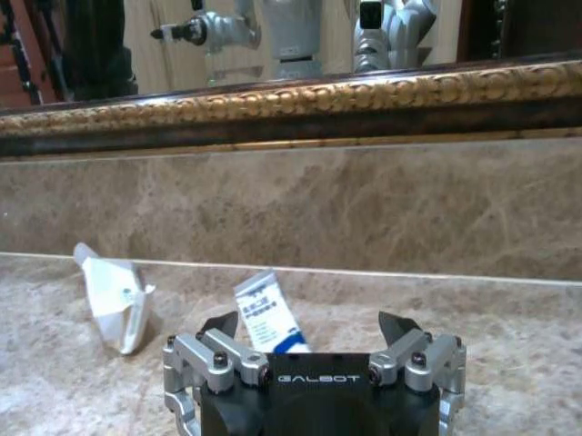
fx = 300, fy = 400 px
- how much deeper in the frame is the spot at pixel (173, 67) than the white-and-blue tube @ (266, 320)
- Approximately 200.1 centimetres
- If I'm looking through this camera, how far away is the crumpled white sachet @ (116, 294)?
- Approximately 34.6 centimetres
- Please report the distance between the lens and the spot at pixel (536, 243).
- Approximately 31.8 centimetres
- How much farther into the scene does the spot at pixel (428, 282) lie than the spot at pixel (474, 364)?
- Approximately 8.2 centimetres
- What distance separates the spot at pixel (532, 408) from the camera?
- Approximately 23.5 centimetres
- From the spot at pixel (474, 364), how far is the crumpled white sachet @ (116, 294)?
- Approximately 38.3 centimetres
